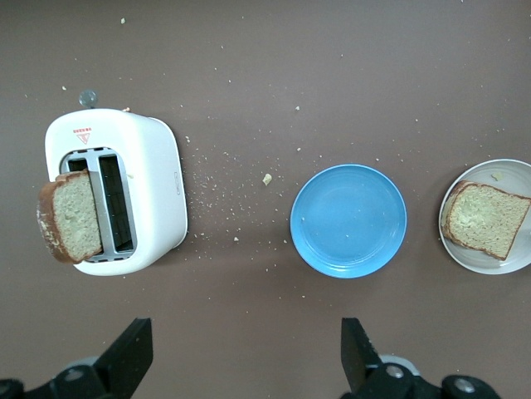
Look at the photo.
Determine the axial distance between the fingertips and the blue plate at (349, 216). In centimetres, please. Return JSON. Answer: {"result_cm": 40.0}
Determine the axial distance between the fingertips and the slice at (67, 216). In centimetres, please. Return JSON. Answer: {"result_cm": 21.0}
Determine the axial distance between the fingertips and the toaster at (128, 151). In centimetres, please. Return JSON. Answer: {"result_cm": 25.3}
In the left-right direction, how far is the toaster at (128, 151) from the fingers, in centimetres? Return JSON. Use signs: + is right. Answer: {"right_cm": -16.8}
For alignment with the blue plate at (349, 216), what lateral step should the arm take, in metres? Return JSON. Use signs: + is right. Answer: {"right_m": 0.152}
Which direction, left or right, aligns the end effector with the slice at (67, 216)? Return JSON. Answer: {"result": "left"}
